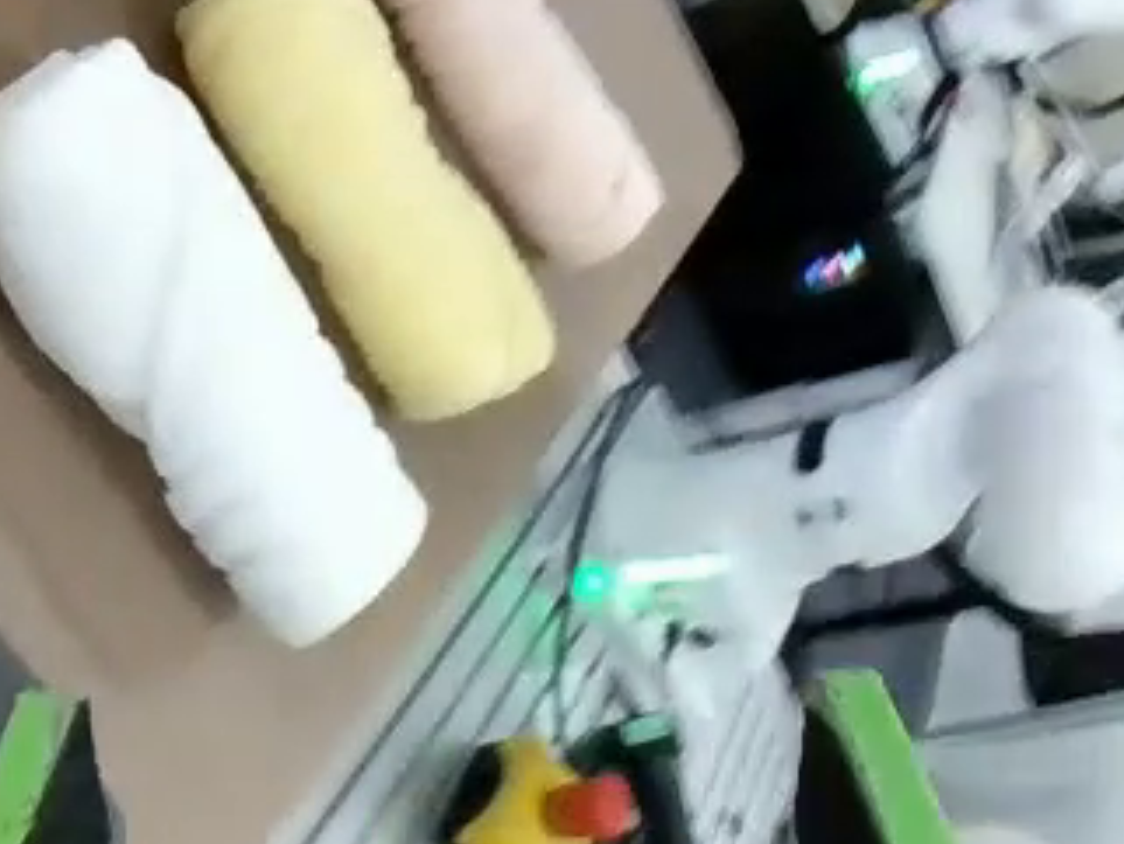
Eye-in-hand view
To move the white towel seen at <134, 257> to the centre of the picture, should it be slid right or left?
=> right
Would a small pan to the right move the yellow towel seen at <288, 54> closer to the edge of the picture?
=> yes
